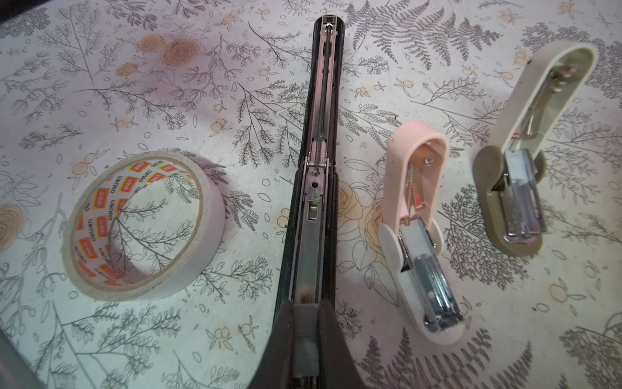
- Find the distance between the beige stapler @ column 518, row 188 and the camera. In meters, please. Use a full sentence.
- The depth of the beige stapler @ column 518, row 188 is 0.134 meters.
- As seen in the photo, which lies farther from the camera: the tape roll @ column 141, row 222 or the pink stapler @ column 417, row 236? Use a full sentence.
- In terms of distance to the camera, between the tape roll @ column 141, row 222 and the pink stapler @ column 417, row 236 the larger belongs to the tape roll.
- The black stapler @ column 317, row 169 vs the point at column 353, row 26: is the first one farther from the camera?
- no
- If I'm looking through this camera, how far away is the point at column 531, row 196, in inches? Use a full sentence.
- The range from the camera to the point at column 531, row 196 is 5.2 inches.
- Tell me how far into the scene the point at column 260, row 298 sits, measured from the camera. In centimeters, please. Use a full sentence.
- The range from the camera to the point at column 260, row 298 is 13.7 centimeters.
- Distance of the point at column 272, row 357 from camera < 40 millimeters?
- no
